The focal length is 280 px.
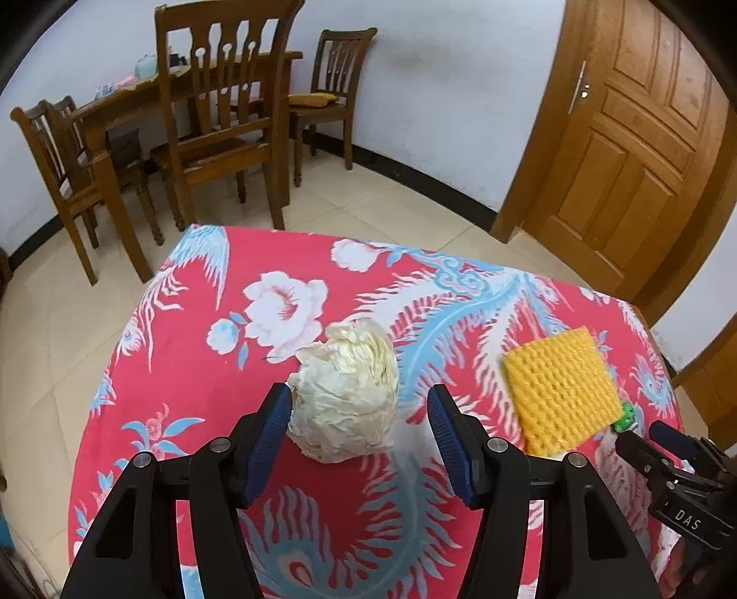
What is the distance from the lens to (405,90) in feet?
3.689

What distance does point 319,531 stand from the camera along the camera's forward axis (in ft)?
0.348

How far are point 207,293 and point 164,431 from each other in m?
0.103

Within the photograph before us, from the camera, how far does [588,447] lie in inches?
5.51

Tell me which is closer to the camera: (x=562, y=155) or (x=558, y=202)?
(x=562, y=155)

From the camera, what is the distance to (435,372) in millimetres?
170

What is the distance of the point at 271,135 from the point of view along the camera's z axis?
2.541 feet

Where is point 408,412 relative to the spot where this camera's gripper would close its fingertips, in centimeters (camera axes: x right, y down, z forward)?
(2.6, 1.9, 2.1)

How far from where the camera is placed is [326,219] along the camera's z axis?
4.019 ft

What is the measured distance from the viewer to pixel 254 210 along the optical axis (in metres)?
1.229

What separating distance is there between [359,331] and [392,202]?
1.394m

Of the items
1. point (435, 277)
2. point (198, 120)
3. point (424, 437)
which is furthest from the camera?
point (198, 120)

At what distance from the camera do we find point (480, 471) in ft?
0.220

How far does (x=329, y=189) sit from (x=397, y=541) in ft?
4.989

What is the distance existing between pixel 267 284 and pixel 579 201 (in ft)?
5.075

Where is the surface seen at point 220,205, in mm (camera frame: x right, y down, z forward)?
(-721, -557, 1238)

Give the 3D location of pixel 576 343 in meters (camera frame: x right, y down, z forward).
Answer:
(0.149, 0.020, 0.156)

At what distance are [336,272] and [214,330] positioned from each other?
0.099 metres

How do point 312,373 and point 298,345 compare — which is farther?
point 298,345

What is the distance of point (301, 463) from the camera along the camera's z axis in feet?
0.417

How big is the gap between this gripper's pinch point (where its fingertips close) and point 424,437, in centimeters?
4.8

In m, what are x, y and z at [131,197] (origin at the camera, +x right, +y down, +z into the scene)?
(-1.558, -0.792, 1.325)

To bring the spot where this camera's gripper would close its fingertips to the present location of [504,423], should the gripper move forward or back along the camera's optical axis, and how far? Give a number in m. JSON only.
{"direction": "forward", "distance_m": 0.021}

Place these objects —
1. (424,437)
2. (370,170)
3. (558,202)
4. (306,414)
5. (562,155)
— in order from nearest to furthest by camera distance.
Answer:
(306,414)
(424,437)
(562,155)
(558,202)
(370,170)

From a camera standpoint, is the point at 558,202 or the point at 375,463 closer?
the point at 375,463

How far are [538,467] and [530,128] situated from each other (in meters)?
1.333

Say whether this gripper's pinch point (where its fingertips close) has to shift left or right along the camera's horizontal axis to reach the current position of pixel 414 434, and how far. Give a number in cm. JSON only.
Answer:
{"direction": "right", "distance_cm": 2.9}
